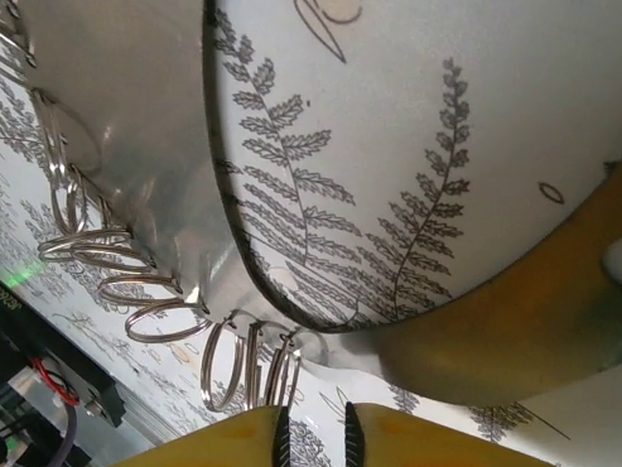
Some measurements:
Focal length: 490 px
Please tell me the depth of the plate at <119, 62> as seen from the camera.
8.6 cm
Please tell me the depth of pixel <29, 123> as seen from the camera.
12.9 cm
Please tell me the depth of pixel <116, 174> as seen from the camera.
11.0 cm
Please tell me the depth of pixel <239, 135> as seen from the camera.
8.1 cm
Please tell me the depth of pixel <336, 231> as seen from the camera.
8.2 cm
Please tell me the depth of pixel <447, 56> as seen from the camera.
5.3 cm
How far away does pixel <440, 203> sit from the point where this was shot?
6.6 cm
If I drew a straight line from the plate at <119, 62> to pixel <239, 135>, how long would it be?
2.6 cm
